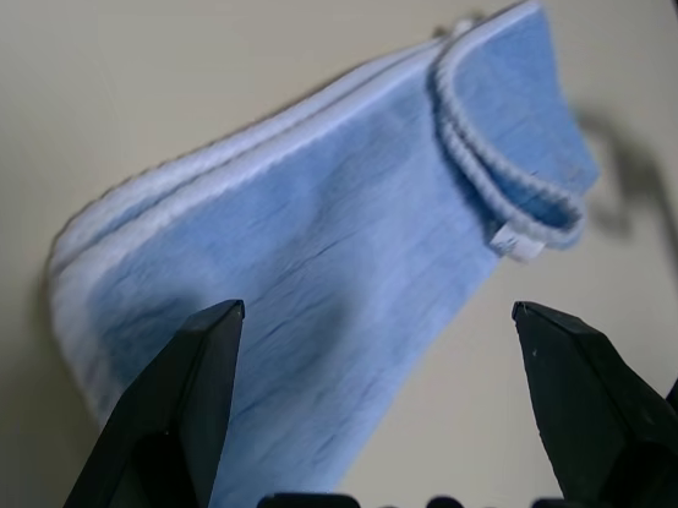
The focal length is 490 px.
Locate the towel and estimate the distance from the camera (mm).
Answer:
(346, 209), 191 mm

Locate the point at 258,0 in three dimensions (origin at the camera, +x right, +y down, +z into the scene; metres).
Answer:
(-0.032, -0.102, 0.195)

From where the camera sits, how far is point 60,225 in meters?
0.142

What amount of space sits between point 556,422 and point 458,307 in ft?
0.409

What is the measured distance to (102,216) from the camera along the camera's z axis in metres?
0.145

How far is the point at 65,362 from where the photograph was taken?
13.9 cm

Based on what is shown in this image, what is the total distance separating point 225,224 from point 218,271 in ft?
0.052

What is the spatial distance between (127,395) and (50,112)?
10.7cm

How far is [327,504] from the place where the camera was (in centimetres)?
6.6

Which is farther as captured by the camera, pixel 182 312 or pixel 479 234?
pixel 479 234

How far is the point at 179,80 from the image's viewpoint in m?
0.170

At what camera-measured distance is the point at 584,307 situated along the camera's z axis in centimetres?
31.7

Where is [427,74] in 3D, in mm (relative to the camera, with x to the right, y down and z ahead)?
(43, -86, 234)

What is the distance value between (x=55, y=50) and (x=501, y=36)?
0.205 metres

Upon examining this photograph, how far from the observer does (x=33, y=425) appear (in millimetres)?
132

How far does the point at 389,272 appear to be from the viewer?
20.0cm
